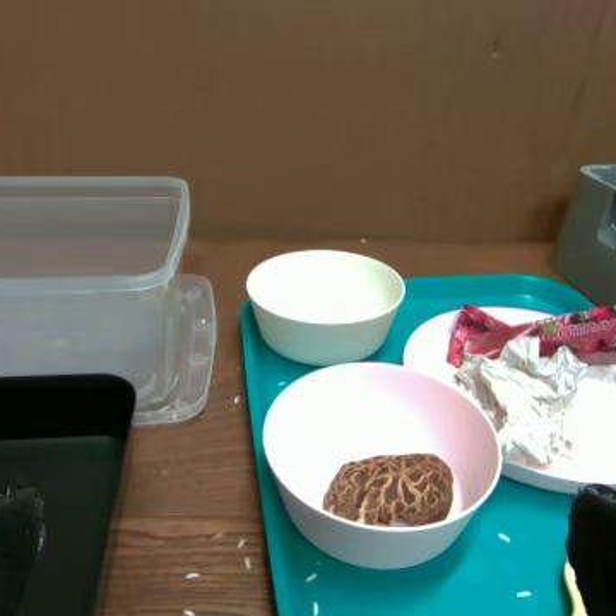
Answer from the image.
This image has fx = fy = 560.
Q1. Edge to edge, how wide is the white bowl at (360, 411)?
A1. 11.3 cm

Q2. Depth to the white bowl at (360, 411), please.
A2. 31.9 cm

